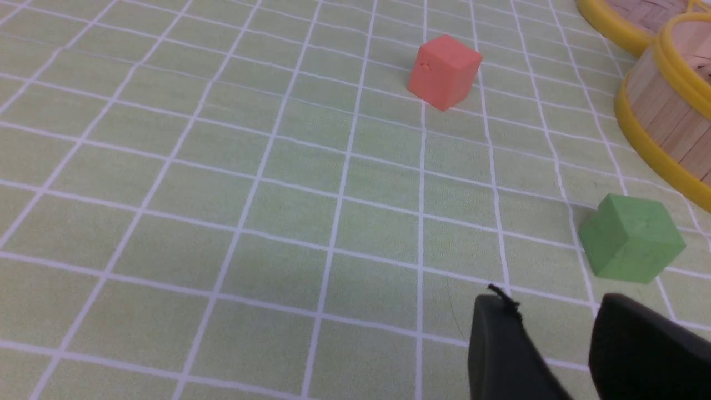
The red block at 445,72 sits 36 cm from the camera.
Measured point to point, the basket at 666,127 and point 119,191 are 37 cm apart.
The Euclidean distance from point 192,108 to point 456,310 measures 20 cm.
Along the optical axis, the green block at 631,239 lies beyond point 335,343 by 5 cm.
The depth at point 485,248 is 29 cm.
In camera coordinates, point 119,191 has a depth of 26 cm.
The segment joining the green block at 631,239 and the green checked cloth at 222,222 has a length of 22 cm.
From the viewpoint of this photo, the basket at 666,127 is 37 cm away.
